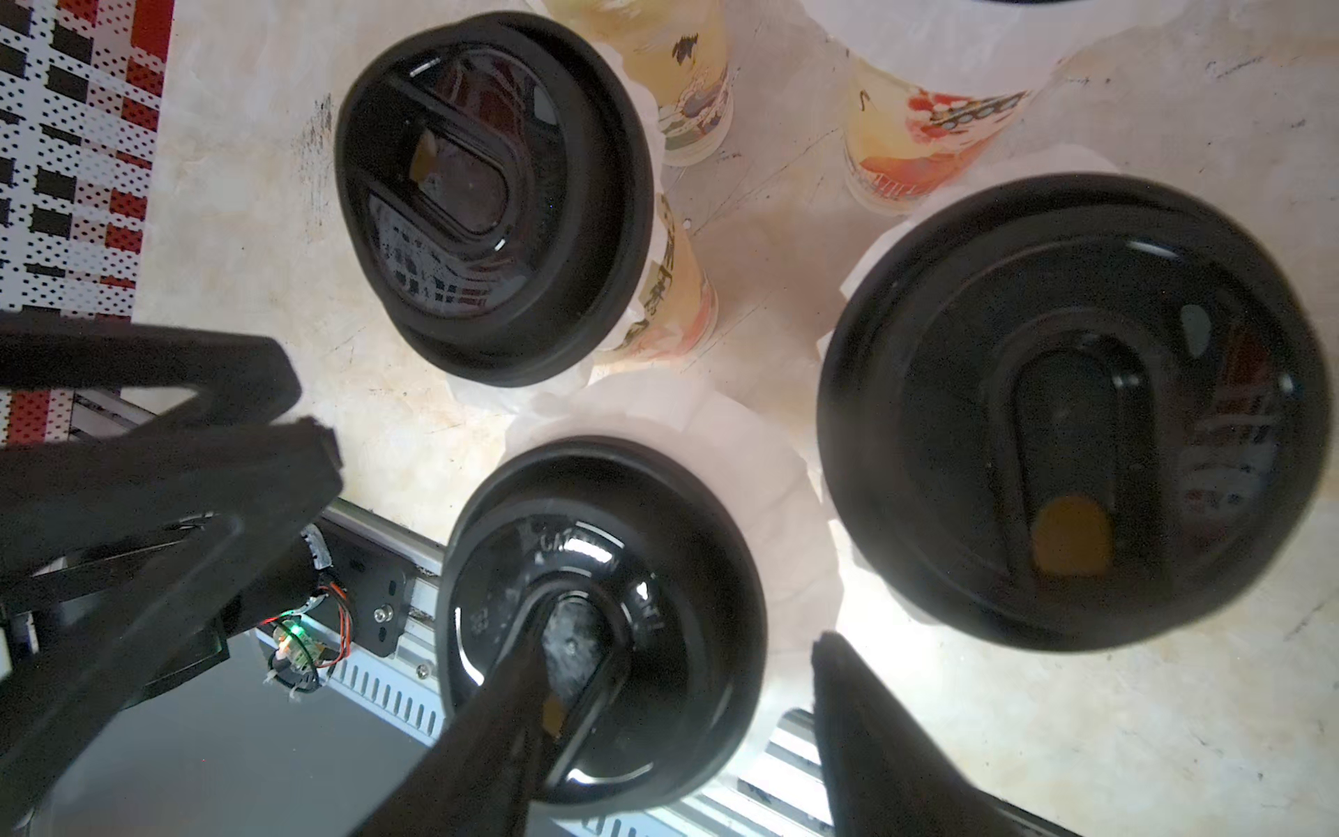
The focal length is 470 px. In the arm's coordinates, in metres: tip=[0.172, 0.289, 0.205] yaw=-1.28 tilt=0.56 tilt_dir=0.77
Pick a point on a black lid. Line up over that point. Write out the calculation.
Black lid: pixel (1076, 390)
Spot straight below the gripper: (690, 654)
Error right in the image ~ 0.074 m
Error up in the image ~ 0.055 m
Image right, in the arm's axes = (cos(yaw), sin(yaw)) = (cos(-1.28), sin(-1.28)) = (0.287, -0.958)
Image up, in the arm's axes = (-sin(yaw), cos(yaw)) = (0.958, 0.287)
Move = error right * image right + error up * image up = 0.074 * (0.287, -0.958) + 0.055 * (0.958, 0.287) = (0.074, -0.055) m
Goal = tip + move = (0.172, 0.289) + (0.074, -0.055) = (0.246, 0.234) m
Distance to move = sqrt(0.074**2 + (-0.055)**2) = 0.092 m
Lined up before the move (within 0.02 m)? 0.092 >= 0.02, so no
